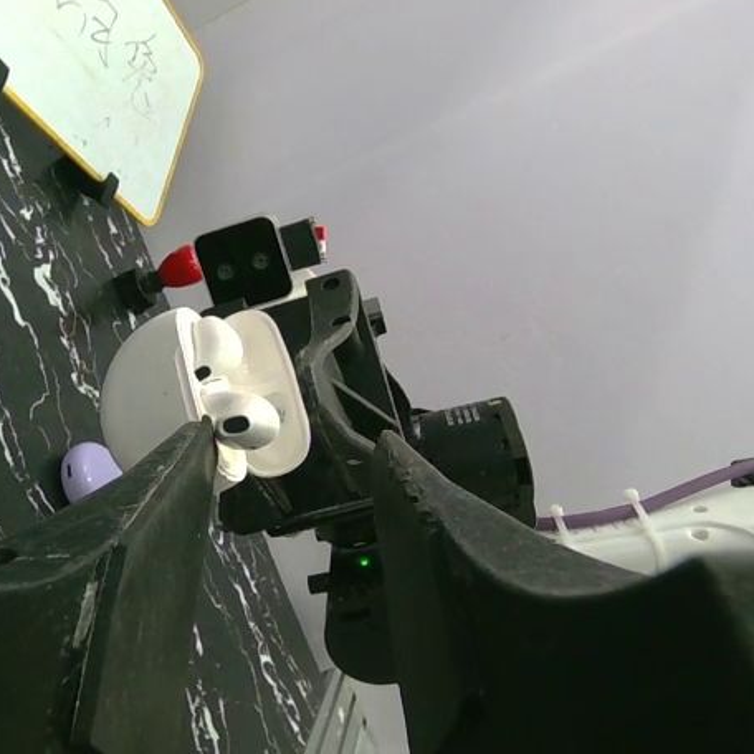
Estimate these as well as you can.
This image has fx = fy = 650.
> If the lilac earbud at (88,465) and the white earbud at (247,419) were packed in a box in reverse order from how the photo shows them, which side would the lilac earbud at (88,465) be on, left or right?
right
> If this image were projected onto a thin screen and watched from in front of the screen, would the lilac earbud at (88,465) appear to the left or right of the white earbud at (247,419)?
left
